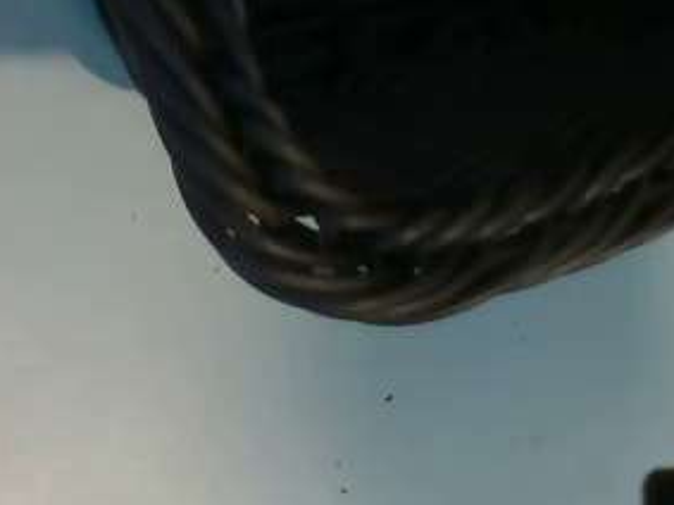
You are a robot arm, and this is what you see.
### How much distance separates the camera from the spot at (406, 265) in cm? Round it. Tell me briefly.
Depth: 12 cm.

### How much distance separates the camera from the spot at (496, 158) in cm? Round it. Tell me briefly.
Depth: 13 cm.

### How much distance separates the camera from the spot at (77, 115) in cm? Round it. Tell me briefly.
Depth: 16 cm.

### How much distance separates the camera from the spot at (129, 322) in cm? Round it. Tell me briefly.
Depth: 16 cm.

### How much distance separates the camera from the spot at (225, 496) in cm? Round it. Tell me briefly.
Depth: 17 cm.

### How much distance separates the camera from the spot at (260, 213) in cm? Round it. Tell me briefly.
Depth: 12 cm.

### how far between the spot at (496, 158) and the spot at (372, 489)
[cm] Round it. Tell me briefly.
The distance is about 7 cm.

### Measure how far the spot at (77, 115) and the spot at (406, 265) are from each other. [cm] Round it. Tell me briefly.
Estimated: 5 cm.

